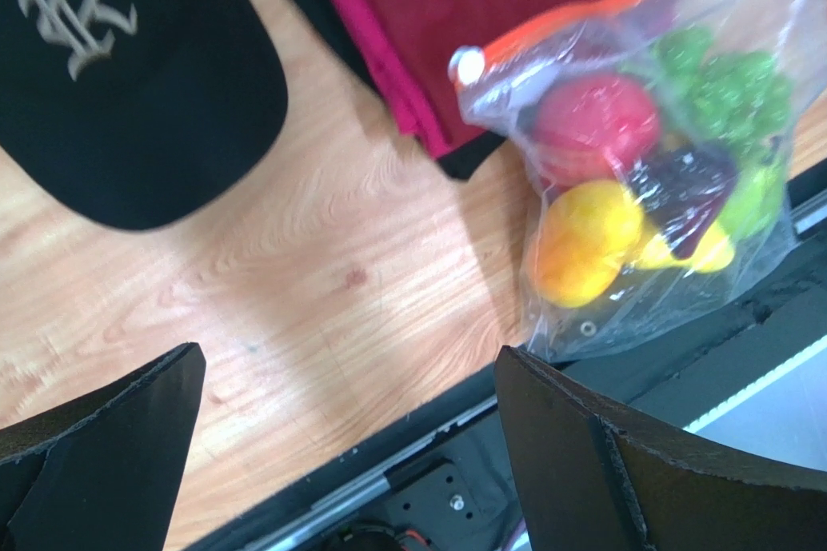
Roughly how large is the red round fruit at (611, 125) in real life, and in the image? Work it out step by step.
Real size: about 7.8 cm
Endpoints: (532, 136), (659, 119)
Size in pixels = sqrt((659 - 532)^2 + (136 - 119)^2) = 128 px
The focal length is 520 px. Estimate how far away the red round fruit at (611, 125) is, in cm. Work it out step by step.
Depth = focal length * real size / size in pixels = 520 * 7.8 / 128 = 31.7 cm
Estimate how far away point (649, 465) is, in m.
0.074
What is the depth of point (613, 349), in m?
0.387
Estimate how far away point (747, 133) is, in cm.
31.7
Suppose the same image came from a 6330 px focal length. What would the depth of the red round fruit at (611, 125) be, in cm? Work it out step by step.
Depth = focal length * real size / size in pixels = 6330 * 7.8 / 128 = 385.7 cm
